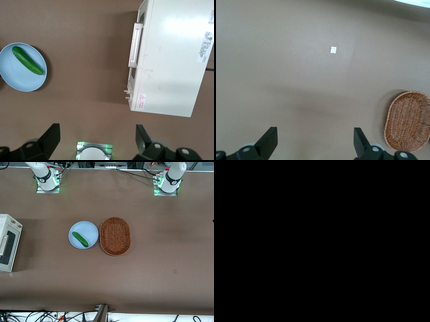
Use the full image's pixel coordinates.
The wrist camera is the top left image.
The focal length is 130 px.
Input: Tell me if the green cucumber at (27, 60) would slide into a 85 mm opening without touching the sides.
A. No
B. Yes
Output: B
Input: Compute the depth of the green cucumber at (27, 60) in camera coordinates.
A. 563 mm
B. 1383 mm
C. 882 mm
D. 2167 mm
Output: A
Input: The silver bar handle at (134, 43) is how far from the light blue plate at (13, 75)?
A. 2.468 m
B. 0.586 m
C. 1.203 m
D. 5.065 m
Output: B
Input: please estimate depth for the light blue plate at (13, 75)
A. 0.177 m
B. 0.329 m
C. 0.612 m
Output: C
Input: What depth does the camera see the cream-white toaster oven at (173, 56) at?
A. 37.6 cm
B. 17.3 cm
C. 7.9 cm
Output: A
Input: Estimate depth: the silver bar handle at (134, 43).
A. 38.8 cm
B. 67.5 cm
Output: A
